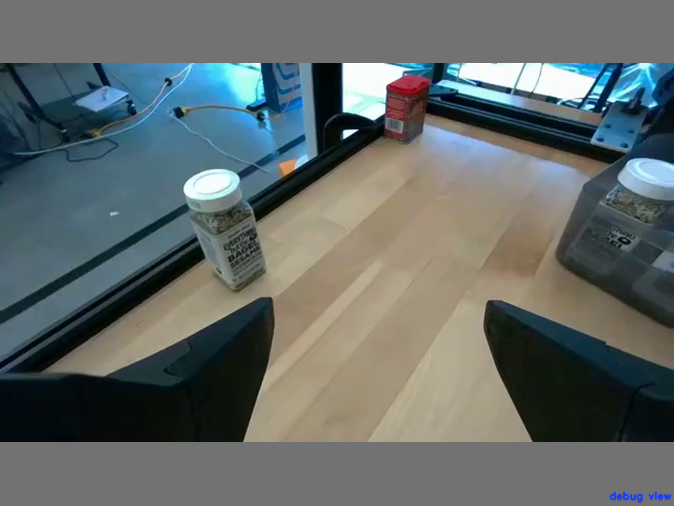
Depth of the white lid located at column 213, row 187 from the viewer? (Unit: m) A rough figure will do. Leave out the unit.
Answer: 0.27
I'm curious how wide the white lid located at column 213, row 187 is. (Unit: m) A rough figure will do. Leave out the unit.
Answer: 0.04
